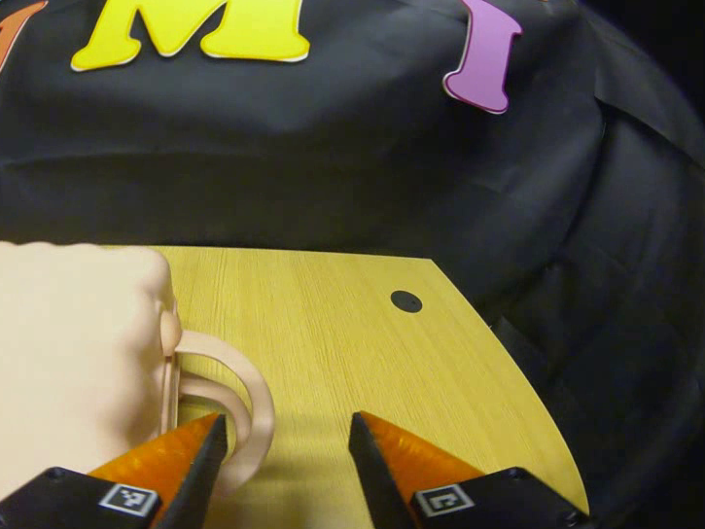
The estimated depth of the spot at pixel (303, 502) from the camera is 0.18 metres.
The estimated depth of the spot at pixel (360, 335) from the camera is 0.38 metres.
The estimated depth of the spot at pixel (495, 382) from the camera is 0.37 metres.
